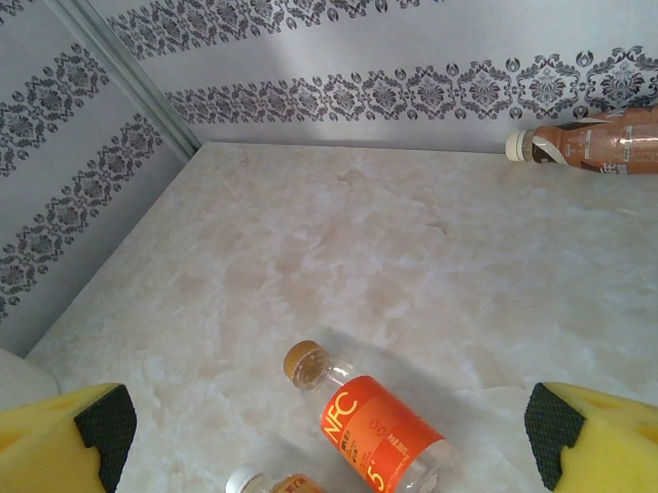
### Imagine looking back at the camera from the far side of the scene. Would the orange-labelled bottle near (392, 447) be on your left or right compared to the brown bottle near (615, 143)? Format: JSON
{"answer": "right"}

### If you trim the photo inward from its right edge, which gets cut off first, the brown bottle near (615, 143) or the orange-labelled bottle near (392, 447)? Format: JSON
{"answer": "the brown bottle"}

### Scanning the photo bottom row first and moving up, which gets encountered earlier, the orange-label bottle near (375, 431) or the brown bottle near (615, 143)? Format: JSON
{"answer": "the orange-label bottle"}

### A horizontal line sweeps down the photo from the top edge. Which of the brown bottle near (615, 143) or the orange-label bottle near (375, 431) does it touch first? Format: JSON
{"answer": "the brown bottle"}

